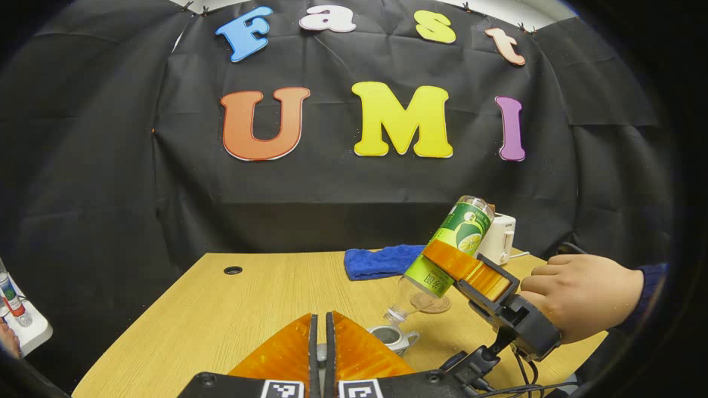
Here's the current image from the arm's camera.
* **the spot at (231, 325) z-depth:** 32.8 centimeters
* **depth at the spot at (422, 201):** 77.9 centimeters
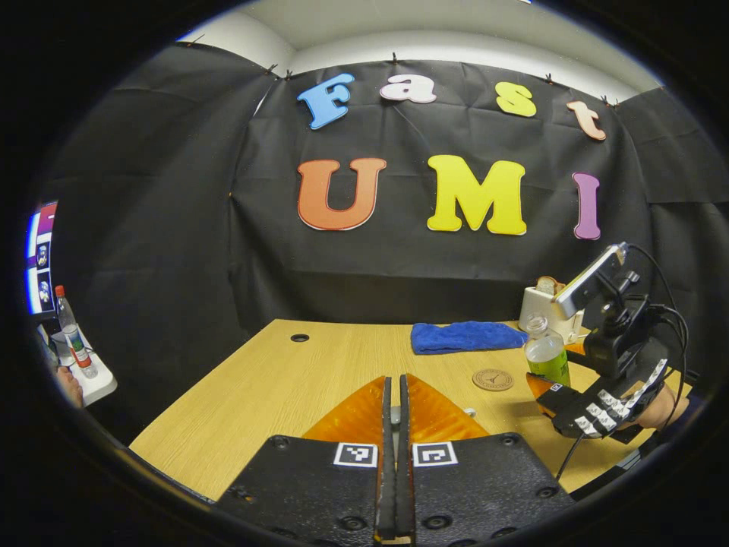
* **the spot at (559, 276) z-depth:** 64.1 centimeters
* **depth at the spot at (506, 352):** 51.0 centimeters
